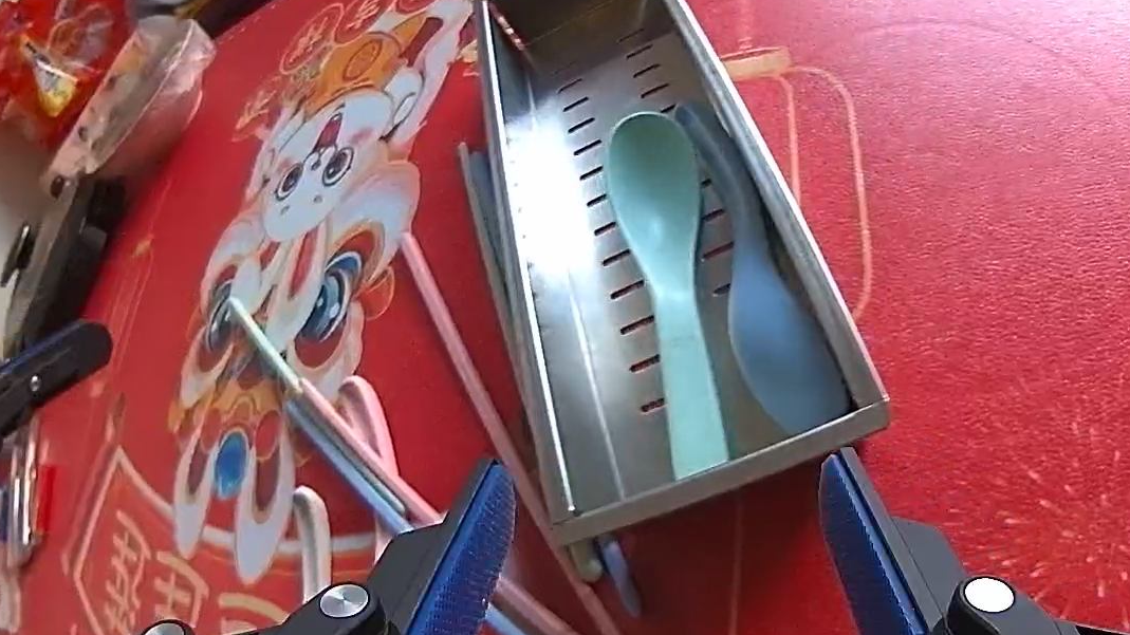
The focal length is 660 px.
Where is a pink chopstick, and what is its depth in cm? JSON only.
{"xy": [409, 245], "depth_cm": 29.5}
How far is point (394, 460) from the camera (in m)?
0.253
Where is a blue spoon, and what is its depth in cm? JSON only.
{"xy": [785, 359], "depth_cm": 18.6}
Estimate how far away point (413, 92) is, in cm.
36.7
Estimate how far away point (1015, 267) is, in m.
0.196
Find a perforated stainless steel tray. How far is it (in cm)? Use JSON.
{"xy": [592, 39], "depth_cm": 32.1}
